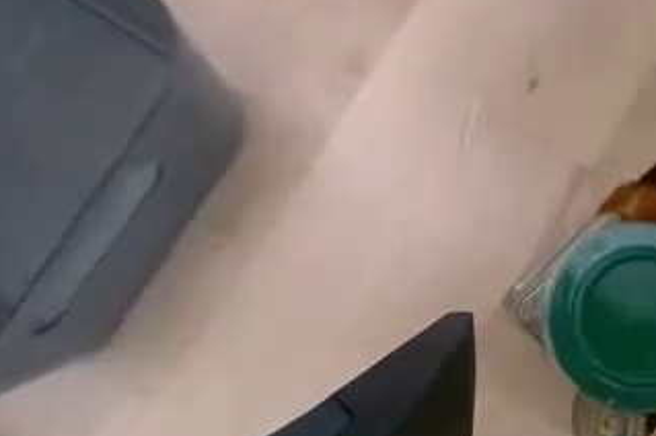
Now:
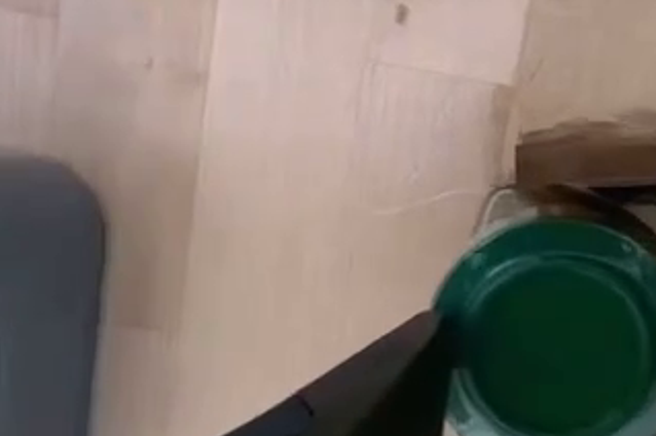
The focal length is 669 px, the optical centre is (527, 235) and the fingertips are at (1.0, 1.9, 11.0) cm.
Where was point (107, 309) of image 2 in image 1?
[204, 209]
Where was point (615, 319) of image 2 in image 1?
out of view
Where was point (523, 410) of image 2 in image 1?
[602, 352]
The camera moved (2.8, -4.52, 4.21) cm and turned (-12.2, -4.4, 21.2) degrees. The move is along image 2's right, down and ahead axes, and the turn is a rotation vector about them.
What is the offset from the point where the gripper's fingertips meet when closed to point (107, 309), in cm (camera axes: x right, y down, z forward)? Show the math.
Match in image 1: (204, 209)
Lens distortion: small
Without the rotation = (204, 209) rotated by (12.2, 4.4, -21.2) degrees = (247, 178)
Parallax in x = 247 - 107 = 140 px
Pixels from centre = 247 - 527 = -280 px
Depth = (focal length * move right - pixels from centre * move ahead) / parallax = (669 * 2.8 - (-280) * 4.21) / 140 = (1873.2 - (-1178.8)) / 140 = 3052 / 140 = 21.8 cm
Right of the camera = (x - centre x) * depth / focal length = (107 - 527) * 21.8 / 669 = -13.7 cm
Down from the camera = (y - centre y) * depth / focal length = (309 - 235) * 21.8 / 669 = 2.4 cm
From the fingertips = (right, down, depth) - fingertips = (-13.7, 2.4, 21.8) - (1.0, 1.9, 11.0) = (-14.7, 0.5, 10.8) cm
Between the fingers? no
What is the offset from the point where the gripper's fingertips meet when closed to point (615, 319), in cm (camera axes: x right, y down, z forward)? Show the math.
Match in image 1: out of view, so can't triangulate
Estimated depth: about 10.4 cm
Right of the camera = (x - centre x) * depth / focal length = (615 - 527) * 10.4 / 669 = 1.4 cm
Down from the camera = (y - centre y) * depth / focal length = (319 - 235) * 10.4 / 669 = 1.3 cm
From the fingertips = (right, down, depth) - fingertips = (1.4, 1.3, 10.4) - (1.0, 1.9, 11.0) = (0.4, -0.6, -0.6) cm
Between the fingers? yes
